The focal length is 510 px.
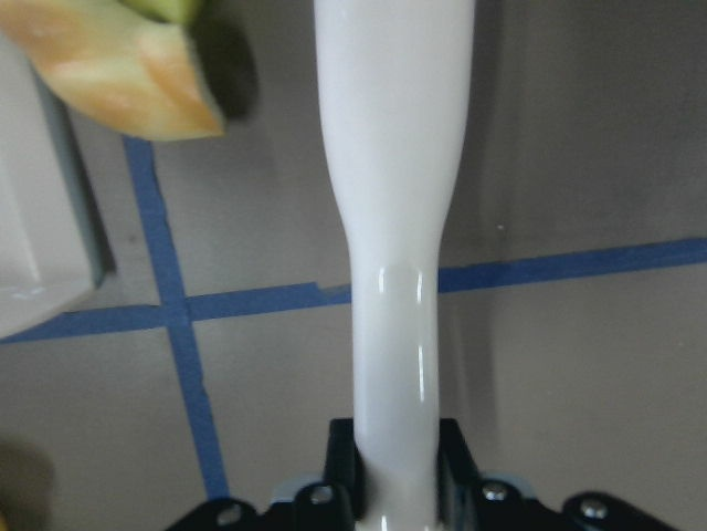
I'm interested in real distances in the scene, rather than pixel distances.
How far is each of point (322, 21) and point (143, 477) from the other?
194mm

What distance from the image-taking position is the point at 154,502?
21.9cm

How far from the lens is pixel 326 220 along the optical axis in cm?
18.5

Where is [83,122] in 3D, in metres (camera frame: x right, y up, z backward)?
(-0.094, 0.048, -0.174)

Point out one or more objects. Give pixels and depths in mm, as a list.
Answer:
- dumpling [123, 66]: 141 mm
- brush handle [392, 221]: 122 mm

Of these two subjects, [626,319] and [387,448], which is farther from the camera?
[626,319]

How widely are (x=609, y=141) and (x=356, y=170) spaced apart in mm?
107

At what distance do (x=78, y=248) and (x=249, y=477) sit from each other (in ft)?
0.378

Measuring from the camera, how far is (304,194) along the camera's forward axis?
182 millimetres

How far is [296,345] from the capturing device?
19.9 centimetres

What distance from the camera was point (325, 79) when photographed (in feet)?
0.405

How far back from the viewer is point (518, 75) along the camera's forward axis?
0.565 ft

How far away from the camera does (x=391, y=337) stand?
12.5 cm

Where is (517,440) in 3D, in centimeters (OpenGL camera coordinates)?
(6.6, -7.5, -21.4)

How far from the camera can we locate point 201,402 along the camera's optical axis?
20.6cm

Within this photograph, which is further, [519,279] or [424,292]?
[519,279]

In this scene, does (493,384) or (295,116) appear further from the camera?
(493,384)

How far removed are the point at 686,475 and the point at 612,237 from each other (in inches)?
4.61
